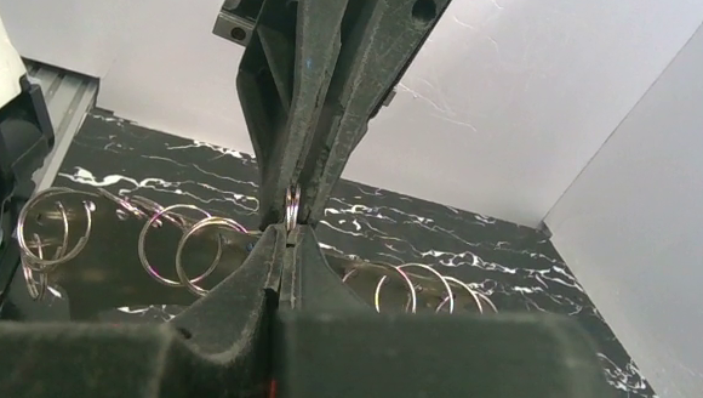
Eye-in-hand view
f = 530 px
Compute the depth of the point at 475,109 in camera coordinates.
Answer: It's 77.1 cm away.
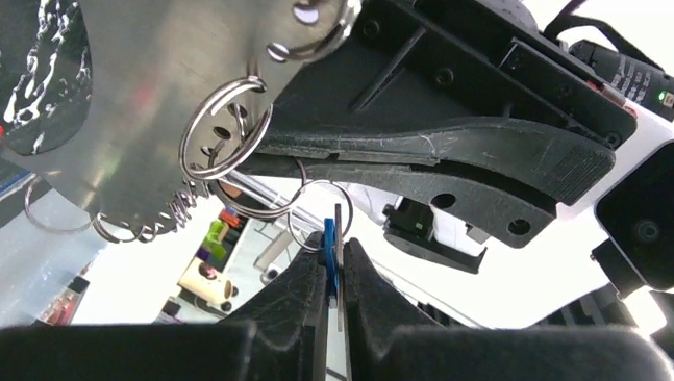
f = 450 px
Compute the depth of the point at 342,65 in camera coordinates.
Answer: It's 13.7 cm away.
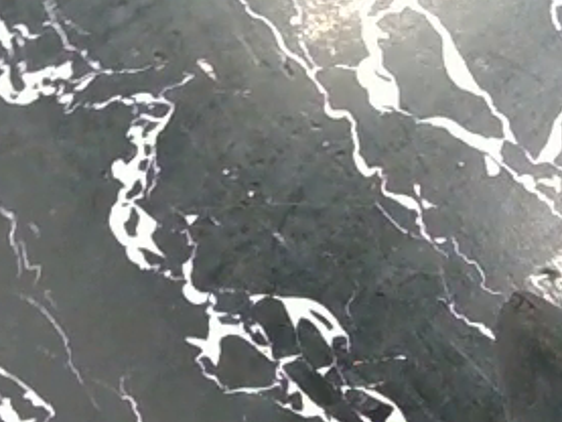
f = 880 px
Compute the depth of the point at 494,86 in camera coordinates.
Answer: It's 31.3 cm away.
